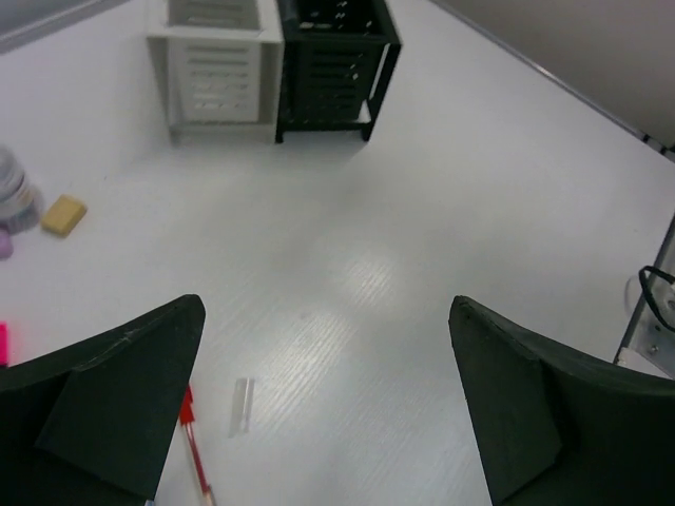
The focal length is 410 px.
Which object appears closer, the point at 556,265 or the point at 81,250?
the point at 81,250

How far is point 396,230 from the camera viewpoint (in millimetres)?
430

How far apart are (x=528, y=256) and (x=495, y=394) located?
0.380 metres

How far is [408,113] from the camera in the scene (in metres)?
0.513

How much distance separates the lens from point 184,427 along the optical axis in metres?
0.312

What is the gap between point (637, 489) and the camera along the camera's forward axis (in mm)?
60

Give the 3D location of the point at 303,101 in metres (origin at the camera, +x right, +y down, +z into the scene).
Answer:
(-0.038, -0.160, 0.419)

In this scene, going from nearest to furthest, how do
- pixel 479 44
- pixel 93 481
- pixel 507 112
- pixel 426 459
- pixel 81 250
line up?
pixel 93 481 → pixel 426 459 → pixel 81 250 → pixel 507 112 → pixel 479 44

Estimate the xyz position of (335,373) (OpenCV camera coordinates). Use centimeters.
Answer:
(-0.4, 9.9, 35.3)

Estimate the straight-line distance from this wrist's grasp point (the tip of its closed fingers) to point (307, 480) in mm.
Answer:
225

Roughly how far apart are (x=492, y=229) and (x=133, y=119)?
15.91 inches

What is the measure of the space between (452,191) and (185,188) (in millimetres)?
289

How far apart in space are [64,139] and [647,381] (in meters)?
0.491

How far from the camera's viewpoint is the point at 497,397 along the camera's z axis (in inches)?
4.16

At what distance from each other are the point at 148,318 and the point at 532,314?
390mm

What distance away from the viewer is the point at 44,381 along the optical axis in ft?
0.242

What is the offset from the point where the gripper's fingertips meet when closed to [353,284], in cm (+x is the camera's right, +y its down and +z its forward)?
(1.9, 0.8, 24.4)

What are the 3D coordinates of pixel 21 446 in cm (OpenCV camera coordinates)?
(-5.2, 3.1, 6.6)

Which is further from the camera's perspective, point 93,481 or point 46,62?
point 46,62

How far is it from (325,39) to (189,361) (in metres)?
0.310

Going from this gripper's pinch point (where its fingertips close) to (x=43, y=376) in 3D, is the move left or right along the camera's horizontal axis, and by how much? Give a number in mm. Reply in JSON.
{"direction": "left", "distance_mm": 50}

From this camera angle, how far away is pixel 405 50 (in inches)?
22.35

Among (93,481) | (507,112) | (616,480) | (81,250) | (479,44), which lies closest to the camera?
(616,480)

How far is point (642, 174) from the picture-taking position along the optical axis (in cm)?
54.4

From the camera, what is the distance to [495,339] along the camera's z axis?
0.106 metres

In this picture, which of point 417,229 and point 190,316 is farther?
point 417,229

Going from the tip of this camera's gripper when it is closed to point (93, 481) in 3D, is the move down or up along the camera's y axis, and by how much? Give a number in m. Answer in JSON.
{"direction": "down", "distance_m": 0.030}
